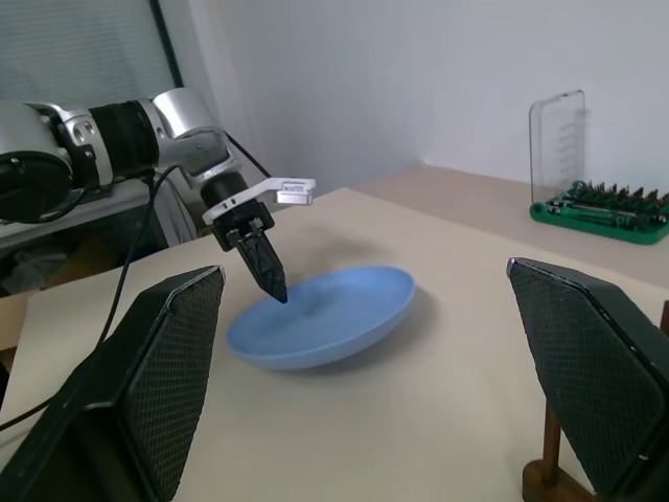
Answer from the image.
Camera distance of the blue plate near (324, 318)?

It's about 16.9 inches away.

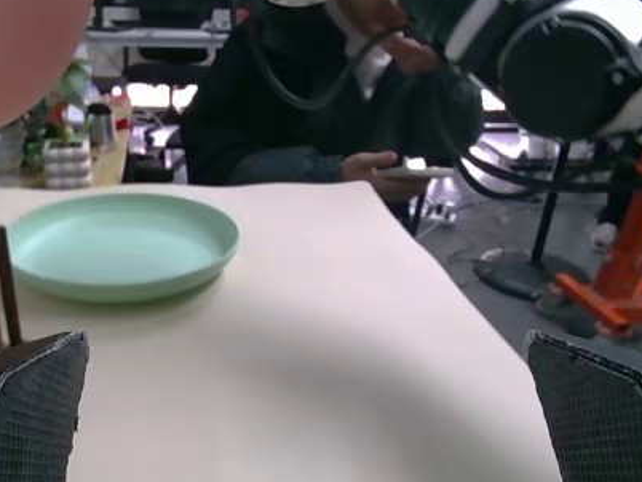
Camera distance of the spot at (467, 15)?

It's about 13.6 inches away.

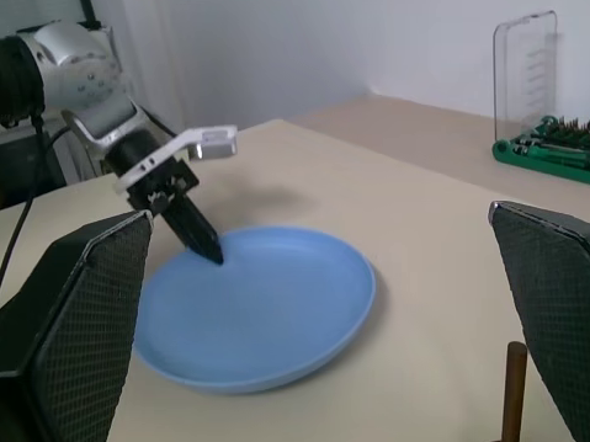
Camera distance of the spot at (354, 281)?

It's about 15.3 inches away.

